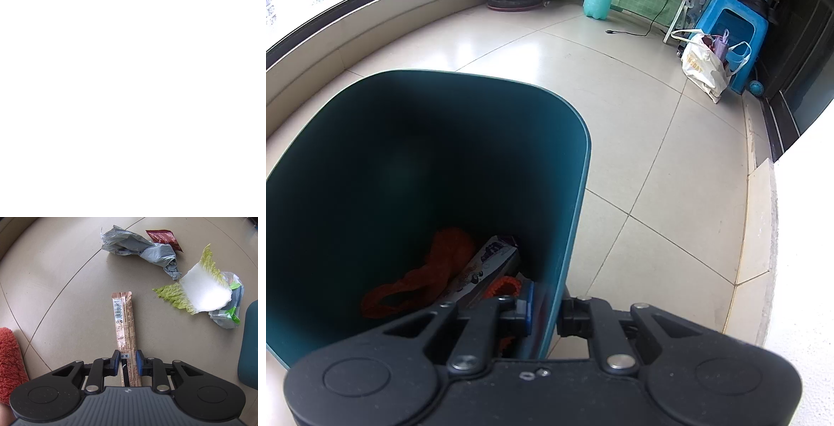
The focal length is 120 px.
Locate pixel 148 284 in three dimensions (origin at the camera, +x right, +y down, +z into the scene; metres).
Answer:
(0.033, -0.065, 0.190)

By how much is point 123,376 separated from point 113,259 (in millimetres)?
192

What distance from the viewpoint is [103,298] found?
0.187m

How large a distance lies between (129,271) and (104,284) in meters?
0.048

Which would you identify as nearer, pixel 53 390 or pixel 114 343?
pixel 53 390

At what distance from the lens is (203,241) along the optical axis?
0.191m

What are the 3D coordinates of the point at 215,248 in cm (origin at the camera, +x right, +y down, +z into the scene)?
(21.0, -18.3, 18.7)

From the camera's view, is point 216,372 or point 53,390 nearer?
point 53,390

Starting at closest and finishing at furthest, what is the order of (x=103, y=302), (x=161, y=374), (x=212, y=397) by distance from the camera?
(x=212, y=397) → (x=161, y=374) → (x=103, y=302)

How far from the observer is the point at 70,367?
8.4 cm

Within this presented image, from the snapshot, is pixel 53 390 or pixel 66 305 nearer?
pixel 53 390

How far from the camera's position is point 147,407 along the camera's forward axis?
45 millimetres

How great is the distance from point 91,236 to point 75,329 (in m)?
0.208

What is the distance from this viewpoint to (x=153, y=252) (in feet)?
0.512

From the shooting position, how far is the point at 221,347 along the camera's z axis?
17.2 centimetres

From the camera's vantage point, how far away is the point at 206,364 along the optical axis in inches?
6.66

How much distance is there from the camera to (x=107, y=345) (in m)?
0.177

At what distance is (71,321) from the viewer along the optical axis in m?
0.183

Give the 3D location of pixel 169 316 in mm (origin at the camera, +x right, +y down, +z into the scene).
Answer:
(64, -10, 182)

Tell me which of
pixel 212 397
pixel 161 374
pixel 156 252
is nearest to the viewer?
pixel 212 397

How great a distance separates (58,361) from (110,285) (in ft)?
0.515

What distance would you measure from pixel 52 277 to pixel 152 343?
22.6cm

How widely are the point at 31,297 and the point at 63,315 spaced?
0.108 meters
